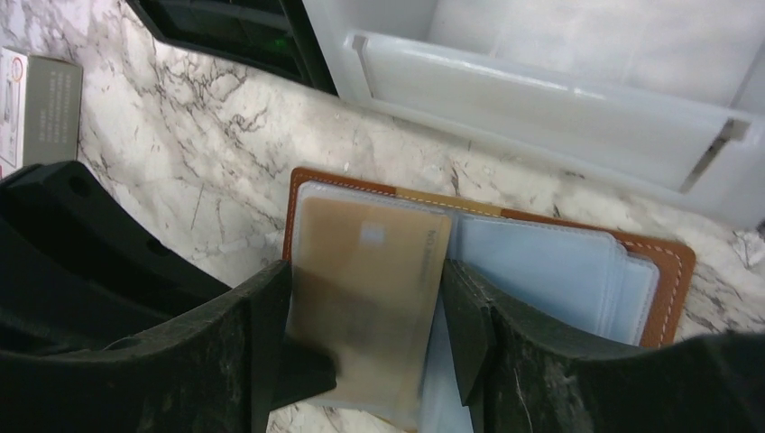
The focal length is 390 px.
In this image, is the brown card holder @ column 670, row 254 less than 0.2 m from the tips of the fingers? Answer in JSON.
Answer: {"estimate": true}
Quick one: fingertip distance to the tan credit card @ column 367, row 247, in meters? Answer in JSON.
Answer: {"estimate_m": 0.010}
